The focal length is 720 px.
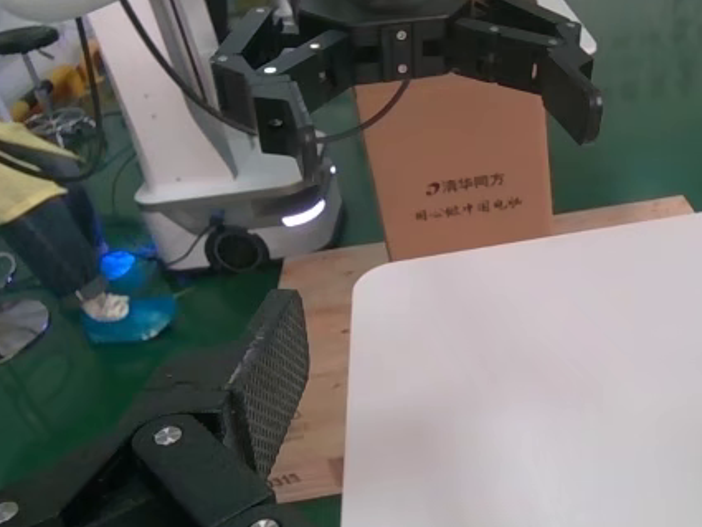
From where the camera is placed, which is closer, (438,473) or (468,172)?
(438,473)

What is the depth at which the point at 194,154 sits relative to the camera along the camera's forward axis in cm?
218.3

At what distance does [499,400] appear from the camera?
0.609m

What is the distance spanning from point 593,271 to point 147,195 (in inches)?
67.85

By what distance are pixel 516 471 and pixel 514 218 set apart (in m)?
1.066

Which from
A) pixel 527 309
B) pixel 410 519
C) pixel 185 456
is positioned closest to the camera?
pixel 185 456

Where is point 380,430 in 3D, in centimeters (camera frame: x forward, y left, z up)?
(60.6, -2.7, -13.9)

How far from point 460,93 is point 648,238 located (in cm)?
70.1

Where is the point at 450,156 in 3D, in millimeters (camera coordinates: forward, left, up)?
(1476, -207, 221)

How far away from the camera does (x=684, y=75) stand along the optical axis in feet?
8.487

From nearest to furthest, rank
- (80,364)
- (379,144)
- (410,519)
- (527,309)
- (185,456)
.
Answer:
1. (185,456)
2. (410,519)
3. (527,309)
4. (379,144)
5. (80,364)

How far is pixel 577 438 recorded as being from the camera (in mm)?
558

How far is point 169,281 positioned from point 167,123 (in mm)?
555

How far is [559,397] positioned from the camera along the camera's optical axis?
0.598 m

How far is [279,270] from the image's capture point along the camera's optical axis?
2.336 metres

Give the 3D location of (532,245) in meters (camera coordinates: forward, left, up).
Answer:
(0.798, -0.207, 0.021)

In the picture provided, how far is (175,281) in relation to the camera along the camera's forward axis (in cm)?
243.9

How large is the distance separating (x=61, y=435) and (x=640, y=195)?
1.691 metres

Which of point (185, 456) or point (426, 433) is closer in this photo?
point (185, 456)

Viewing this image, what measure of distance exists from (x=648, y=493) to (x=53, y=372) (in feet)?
6.602

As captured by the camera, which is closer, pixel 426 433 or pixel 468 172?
pixel 426 433

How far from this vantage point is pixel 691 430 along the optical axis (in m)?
0.541

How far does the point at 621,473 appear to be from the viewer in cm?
52.1
